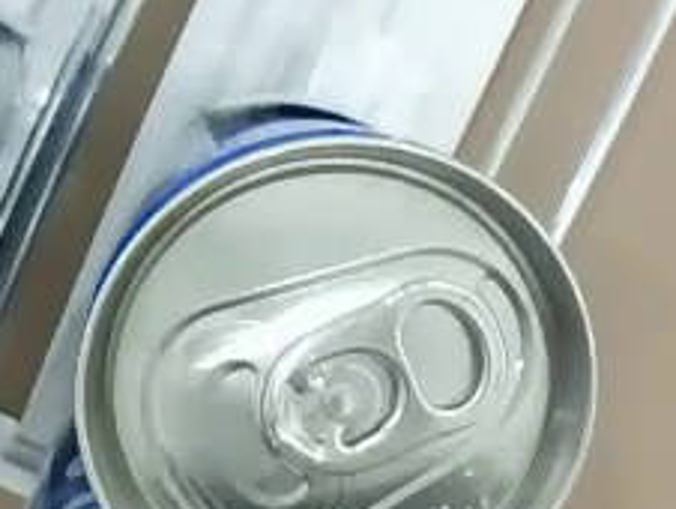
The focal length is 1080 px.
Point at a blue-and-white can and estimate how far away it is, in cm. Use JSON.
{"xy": [339, 369], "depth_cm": 10.2}
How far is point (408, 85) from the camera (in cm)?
22.7
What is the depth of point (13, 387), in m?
0.237
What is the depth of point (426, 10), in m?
0.224
